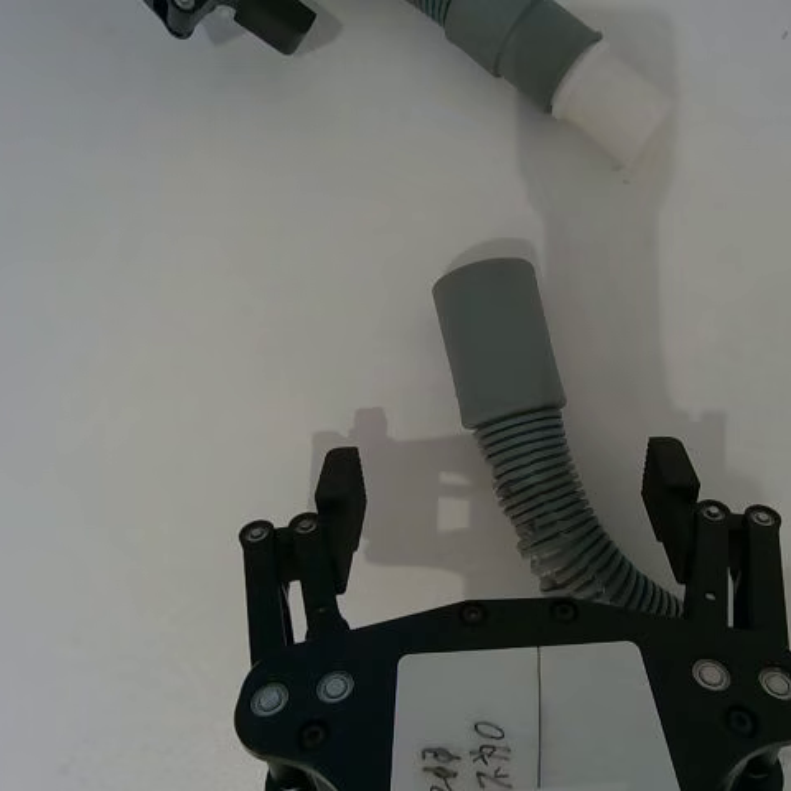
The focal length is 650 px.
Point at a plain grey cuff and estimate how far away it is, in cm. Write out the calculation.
Position in the image: (495, 346)
Endpoints: (478, 260), (514, 414)
Size in the image = √((514 − 478)² + (414 − 260)²) = 158 px
True size ≈ 3.7 cm
Distance = focal length × true size / size in the image = 650 × 3.7 / 158 = 15.2 cm
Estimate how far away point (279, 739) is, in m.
0.097
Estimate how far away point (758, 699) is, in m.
0.100
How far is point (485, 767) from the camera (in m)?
0.091
